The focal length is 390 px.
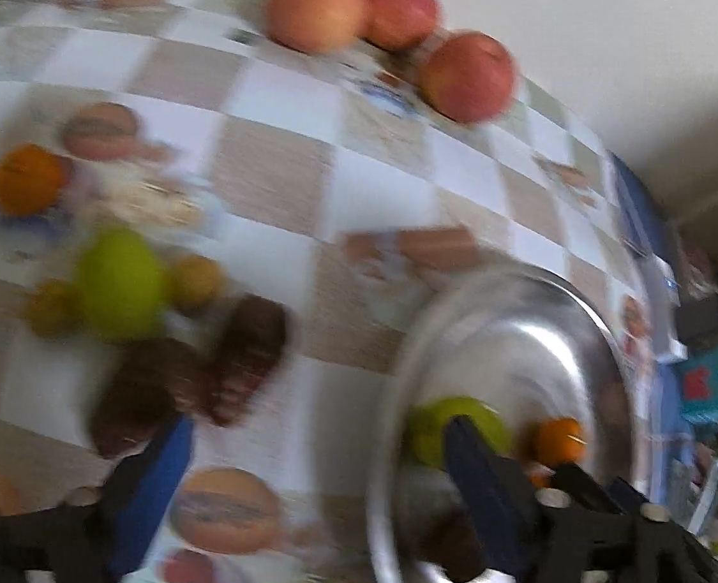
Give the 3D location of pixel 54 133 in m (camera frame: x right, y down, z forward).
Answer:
(-0.166, -0.092, 0.156)

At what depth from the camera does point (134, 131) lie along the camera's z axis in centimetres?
17.7

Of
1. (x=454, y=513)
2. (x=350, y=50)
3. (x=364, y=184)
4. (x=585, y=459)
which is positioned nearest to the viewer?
(x=454, y=513)

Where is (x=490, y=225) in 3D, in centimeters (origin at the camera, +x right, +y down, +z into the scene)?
(9.1, -4.6, 25.8)

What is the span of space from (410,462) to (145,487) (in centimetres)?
14.7

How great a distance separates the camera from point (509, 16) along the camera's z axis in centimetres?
33.7

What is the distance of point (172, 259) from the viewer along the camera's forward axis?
0.556ft

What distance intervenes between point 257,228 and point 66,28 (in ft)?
0.740

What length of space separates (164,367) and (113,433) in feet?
0.107

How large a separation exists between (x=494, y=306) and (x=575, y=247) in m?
0.139

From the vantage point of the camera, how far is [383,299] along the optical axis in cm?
21.1

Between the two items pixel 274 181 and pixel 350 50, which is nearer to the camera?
pixel 274 181

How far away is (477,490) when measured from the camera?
89mm

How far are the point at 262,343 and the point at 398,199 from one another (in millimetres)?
130

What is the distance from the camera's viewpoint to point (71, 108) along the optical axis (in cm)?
16.4

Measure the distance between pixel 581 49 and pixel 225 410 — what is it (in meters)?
0.515

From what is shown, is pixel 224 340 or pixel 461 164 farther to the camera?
pixel 461 164

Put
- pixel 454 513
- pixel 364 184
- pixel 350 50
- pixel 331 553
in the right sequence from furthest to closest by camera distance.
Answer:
pixel 350 50 > pixel 364 184 > pixel 454 513 > pixel 331 553

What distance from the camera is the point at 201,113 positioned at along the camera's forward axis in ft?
0.643

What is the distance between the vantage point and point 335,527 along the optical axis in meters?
0.160

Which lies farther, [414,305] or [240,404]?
[414,305]

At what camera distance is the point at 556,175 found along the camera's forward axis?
1.158 feet

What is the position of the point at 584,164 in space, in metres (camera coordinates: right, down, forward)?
(0.268, -0.150, 0.390)
